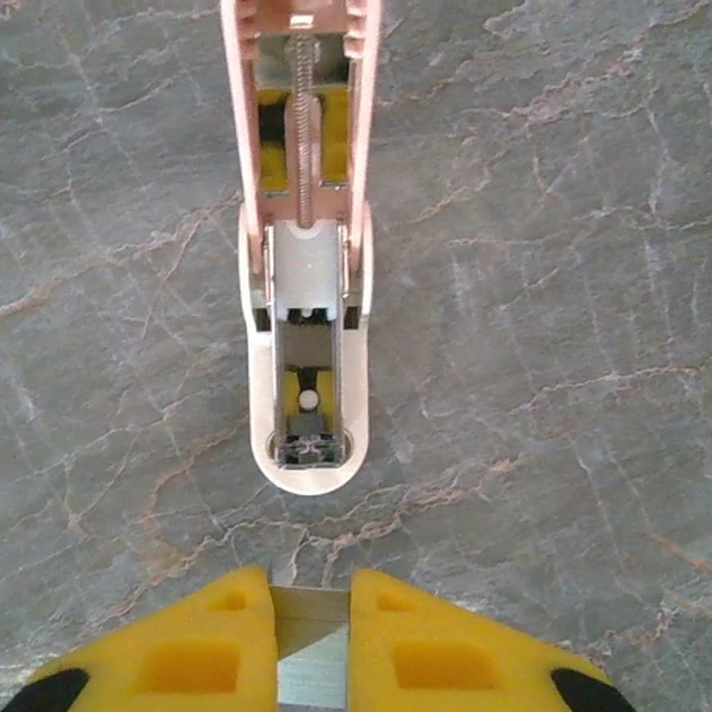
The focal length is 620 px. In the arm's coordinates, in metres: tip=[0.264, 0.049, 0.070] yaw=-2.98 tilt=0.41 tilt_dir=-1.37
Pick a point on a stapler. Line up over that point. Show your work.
Stapler: pixel (302, 55)
Spot straight below the gripper: (320, 603)
Error right in the picture ≈ -0.002 m
Error up in the picture ≈ 0.082 m
Picture right, in the arm's axes = (cos(yaw), sin(yaw)) = (cos(-2.98), sin(-2.98)) = (-0.987, -0.161)
Picture up, in the arm's axes = (-sin(yaw), cos(yaw)) = (0.161, -0.987)
Move = error right × picture right + error up × picture up = -0.002 × (-0.987, -0.161) + 0.082 × (0.161, -0.987) = (0.015, -0.081) m
New position = tip + move = (0.264, 0.049) + (0.015, -0.081) = (0.279, -0.032) m
Distance to move = √(0.015² + (-0.081)²) = 0.082 m
Lined up already (within 0.02 m)? 0.082 ≥ 0.02, so no
